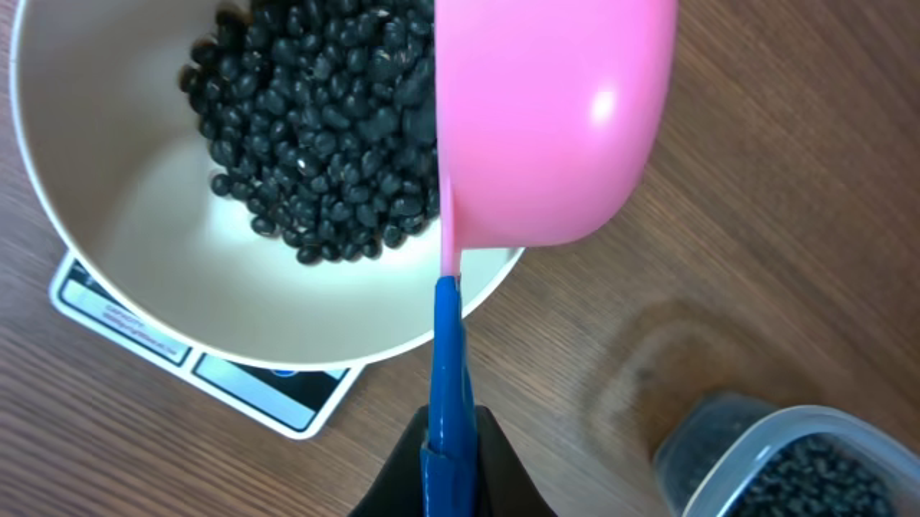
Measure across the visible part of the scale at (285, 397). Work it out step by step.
True size ≈ 15.3 cm
Opposite edges: (50, 294), (335, 406)
Size in the image = √((335 - 50)² + (406 - 294)²) = 306 px
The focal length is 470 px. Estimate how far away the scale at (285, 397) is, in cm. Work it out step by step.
Depth = focal length · true size / size in the image = 470 · 15.3 / 306 = 23.5 cm
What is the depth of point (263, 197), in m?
0.200
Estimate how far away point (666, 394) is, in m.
0.295
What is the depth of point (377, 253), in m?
0.218
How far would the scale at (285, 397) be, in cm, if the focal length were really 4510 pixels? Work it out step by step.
Depth = focal length · true size / size in the image = 4510 · 15.3 / 306 = 225.5 cm
